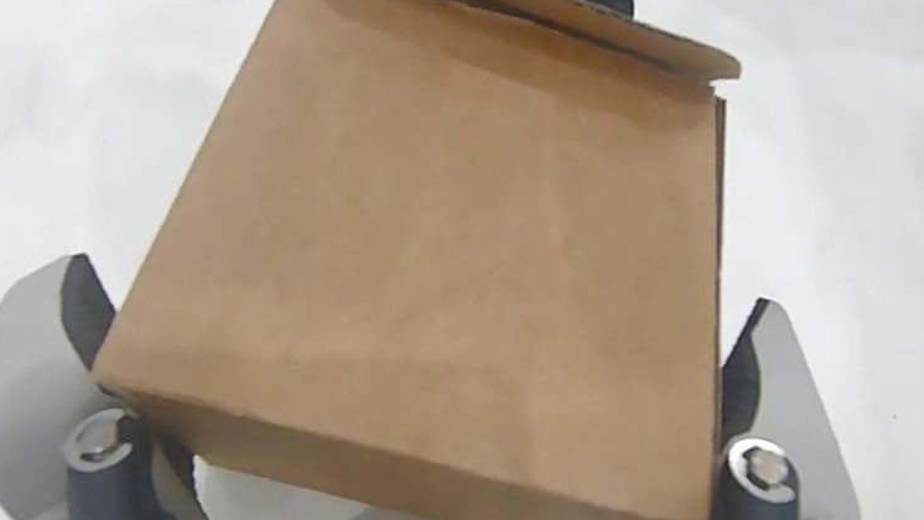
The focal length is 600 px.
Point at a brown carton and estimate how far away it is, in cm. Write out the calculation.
Pixel: (426, 276)
Edge pixels: (199, 151), (716, 356)
Span in the image = √((716 − 199)² + (356 − 151)²) = 556 px
True span ≈ 8.0 cm
Depth = focal length × true span / span in the image = 600 × 8.0 / 556 = 8.6 cm
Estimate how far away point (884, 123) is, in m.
0.245
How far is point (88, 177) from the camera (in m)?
0.165
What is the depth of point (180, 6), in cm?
19.6
